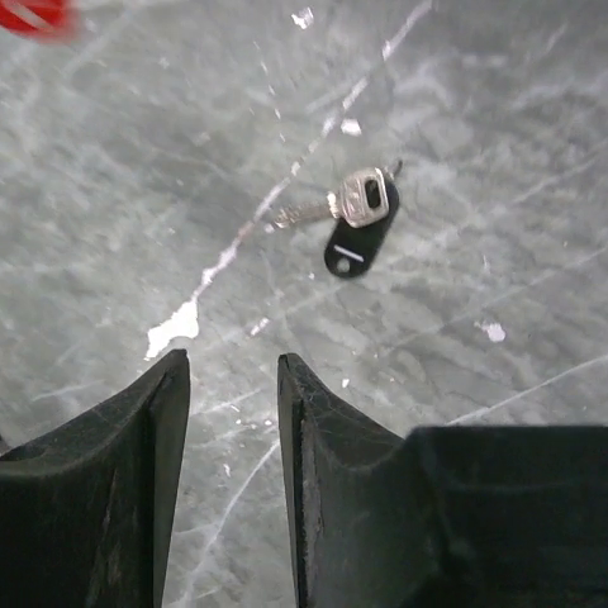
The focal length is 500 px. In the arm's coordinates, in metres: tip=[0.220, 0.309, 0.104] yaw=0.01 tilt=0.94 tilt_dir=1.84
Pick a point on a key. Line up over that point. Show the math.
Key: at (360, 203)
Going straight down, the gripper lands at: (309, 339)
Gap right in the picture ≈ 0.024 m
Gap up in the picture ≈ 0.063 m
Picture right, in the arm's axes = (cos(yaw), sin(yaw)) = (cos(0.01), sin(0.01)) = (1.000, 0.010)
Picture up, in the arm's axes = (-sin(yaw), cos(yaw)) = (-0.010, 1.000)
Move = gap right × picture right + gap up × picture up = 0.024 × (1.000, 0.010) + 0.063 × (-0.010, 1.000) = (0.023, 0.063) m
Target = tip + move = (0.220, 0.309) + (0.023, 0.063) = (0.243, 0.372) m
Length of the move = √(0.023² + 0.063²) = 0.067 m
Already lined up (within 0.02 m)? 0.067 ≥ 0.02, so no
